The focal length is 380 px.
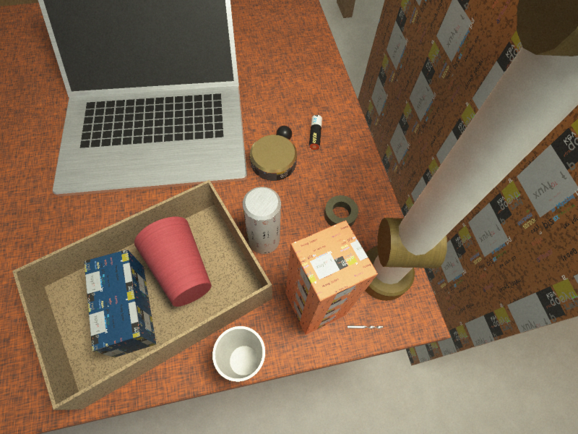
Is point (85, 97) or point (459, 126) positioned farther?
point (459, 126)

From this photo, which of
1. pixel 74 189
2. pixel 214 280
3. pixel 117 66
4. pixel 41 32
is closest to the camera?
pixel 214 280

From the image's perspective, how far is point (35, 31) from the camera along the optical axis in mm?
846

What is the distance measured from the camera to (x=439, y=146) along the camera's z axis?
944mm

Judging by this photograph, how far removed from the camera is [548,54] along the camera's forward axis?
203mm

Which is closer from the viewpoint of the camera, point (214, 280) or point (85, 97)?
point (214, 280)

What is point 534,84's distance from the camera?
229 mm

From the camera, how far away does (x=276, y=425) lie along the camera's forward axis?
1.28m

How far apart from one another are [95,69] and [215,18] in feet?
0.83

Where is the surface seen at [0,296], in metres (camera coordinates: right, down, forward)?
(-0.444, 0.123, 0.579)

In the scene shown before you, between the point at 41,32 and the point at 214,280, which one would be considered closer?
the point at 214,280

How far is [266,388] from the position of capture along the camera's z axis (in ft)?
4.37

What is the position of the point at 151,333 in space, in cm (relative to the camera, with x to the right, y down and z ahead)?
(-19.8, 16.7, 54.2)

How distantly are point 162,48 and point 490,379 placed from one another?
4.884 feet

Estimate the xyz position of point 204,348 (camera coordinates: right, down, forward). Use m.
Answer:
(-0.124, 0.194, 0.556)

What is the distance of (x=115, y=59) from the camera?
727 millimetres

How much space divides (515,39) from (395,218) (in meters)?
0.43

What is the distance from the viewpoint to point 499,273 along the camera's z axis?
80.2 cm

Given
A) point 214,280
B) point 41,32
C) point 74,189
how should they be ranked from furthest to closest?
1. point 41,32
2. point 74,189
3. point 214,280

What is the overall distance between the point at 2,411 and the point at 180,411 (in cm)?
87.7

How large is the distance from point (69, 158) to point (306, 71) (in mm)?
505

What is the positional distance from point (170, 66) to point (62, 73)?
20.4 centimetres

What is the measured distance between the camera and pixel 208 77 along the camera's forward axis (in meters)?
0.76
